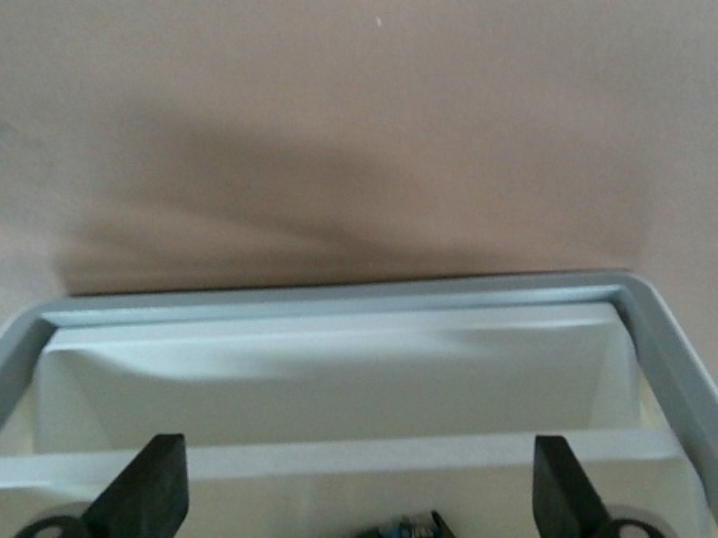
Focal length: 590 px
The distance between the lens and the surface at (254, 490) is 21.1 cm.
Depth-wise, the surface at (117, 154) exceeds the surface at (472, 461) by 4.0 cm.
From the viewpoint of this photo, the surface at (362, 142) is 22.9 cm away.
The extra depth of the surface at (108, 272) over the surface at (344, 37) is 7.2 cm.
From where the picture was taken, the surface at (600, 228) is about 24.7 cm away.
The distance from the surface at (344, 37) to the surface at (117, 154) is 10.3 cm.
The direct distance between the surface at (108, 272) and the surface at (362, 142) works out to 13.5 cm.
